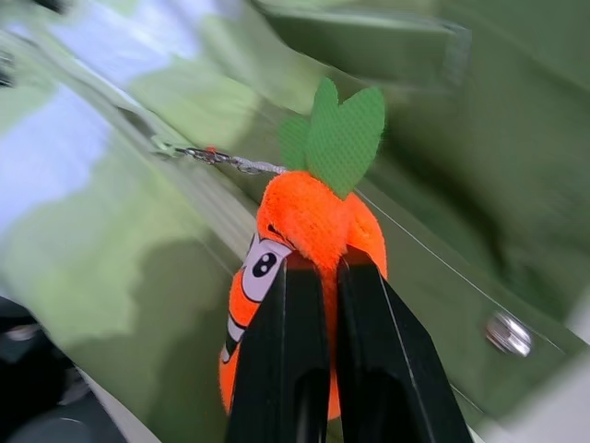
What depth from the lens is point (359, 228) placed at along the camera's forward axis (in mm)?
93

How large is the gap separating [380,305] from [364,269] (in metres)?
0.010

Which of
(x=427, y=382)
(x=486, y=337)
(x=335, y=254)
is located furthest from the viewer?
(x=486, y=337)

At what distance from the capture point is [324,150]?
0.309ft

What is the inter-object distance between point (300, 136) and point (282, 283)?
0.158 ft

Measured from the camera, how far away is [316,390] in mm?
63

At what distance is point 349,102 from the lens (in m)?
0.094

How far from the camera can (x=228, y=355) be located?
11.3 cm

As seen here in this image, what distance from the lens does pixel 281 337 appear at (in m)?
0.065

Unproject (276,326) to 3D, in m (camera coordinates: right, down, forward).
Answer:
(-0.003, 0.019, 0.067)

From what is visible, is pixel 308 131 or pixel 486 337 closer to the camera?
pixel 308 131

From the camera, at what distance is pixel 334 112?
0.313 feet

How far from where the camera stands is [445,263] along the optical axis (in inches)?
6.00

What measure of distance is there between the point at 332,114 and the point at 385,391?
0.066 meters

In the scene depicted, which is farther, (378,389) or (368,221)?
(368,221)

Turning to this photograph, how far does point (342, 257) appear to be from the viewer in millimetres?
83

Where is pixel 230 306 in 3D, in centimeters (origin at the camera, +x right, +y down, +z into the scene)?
(-1.8, 2.6, 10.8)

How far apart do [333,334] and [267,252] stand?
0.092ft

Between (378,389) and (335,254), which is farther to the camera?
(335,254)

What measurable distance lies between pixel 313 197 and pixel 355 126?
2.2 cm

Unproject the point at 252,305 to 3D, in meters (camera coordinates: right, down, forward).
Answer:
(-0.010, 0.023, 0.098)

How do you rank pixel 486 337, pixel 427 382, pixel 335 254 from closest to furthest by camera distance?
1. pixel 427 382
2. pixel 335 254
3. pixel 486 337
